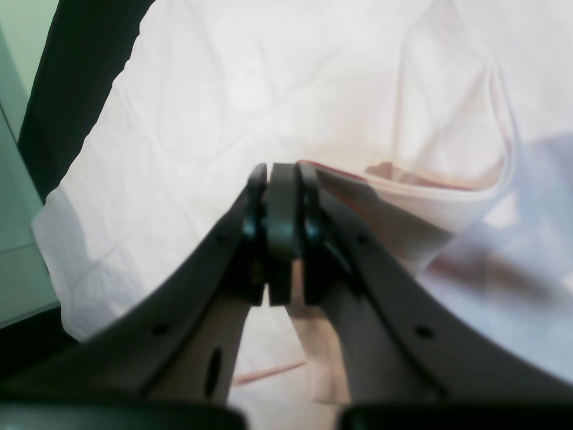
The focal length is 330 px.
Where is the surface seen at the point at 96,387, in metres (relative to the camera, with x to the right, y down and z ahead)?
(-0.027, 0.025, 0.046)

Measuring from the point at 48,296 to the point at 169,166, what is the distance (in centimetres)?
42.2

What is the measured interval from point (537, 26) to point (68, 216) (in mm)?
495

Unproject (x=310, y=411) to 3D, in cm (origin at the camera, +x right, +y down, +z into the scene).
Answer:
(1.7, 14.1, 23.4)

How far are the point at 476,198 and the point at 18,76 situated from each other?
557mm

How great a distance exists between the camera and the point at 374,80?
0.153 metres

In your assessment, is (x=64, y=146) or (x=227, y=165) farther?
(x=64, y=146)

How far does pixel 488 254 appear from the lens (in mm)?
141

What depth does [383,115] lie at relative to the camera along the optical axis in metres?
0.155

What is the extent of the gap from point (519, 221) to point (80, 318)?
22.15 inches

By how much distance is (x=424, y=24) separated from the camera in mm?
135

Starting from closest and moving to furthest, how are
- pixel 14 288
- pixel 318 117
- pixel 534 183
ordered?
pixel 534 183
pixel 318 117
pixel 14 288

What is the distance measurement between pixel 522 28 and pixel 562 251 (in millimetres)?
85

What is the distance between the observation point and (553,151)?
120 millimetres

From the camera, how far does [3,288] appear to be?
491 millimetres

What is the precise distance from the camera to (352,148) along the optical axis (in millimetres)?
168

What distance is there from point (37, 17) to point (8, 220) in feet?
1.025

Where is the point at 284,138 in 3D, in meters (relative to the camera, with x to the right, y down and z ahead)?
(-0.001, -0.045, 0.193)

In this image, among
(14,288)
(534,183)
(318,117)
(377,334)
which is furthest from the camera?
(14,288)

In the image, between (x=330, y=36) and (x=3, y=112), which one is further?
(x=3, y=112)

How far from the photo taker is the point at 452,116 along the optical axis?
13.7 centimetres

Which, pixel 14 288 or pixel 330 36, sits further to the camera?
pixel 14 288

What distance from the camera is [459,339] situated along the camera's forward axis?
0.185 feet
